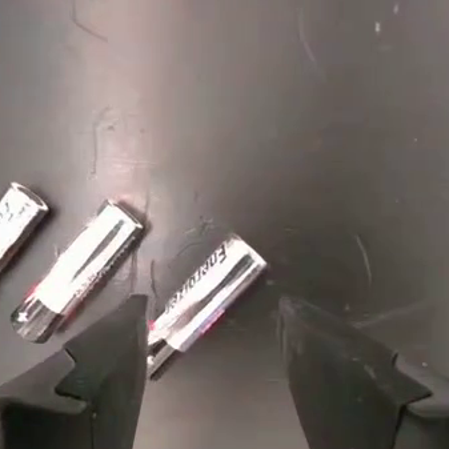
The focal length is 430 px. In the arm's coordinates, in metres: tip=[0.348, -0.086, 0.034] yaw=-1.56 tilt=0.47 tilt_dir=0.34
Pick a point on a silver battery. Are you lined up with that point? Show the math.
Silver battery: pixel (223, 277)
Spot straight below the gripper: (220, 314)
Gap right in the image ≈ 0.001 m
Gap up in the image ≈ 0.010 m
Image right, in the arm's axes = (cos(yaw), sin(yaw)) = (cos(-1.56), sin(-1.56)) = (0.011, -1.000)
Image up, in the arm's axes = (-sin(yaw), cos(yaw)) = (1.000, 0.011)
Move = gap right · image right + gap up · image up = 0.001 · (0.011, -1.000) + 0.010 · (1.000, 0.011) = (0.010, -0.001) m
Target = tip + move = (0.348, -0.086) + (0.010, -0.001) = (0.358, -0.087) m
Length of the move = √(0.010² + (-0.001)²) = 0.010 m
Lined up (within 0.02 m)? 0.010 < 0.02, so yes
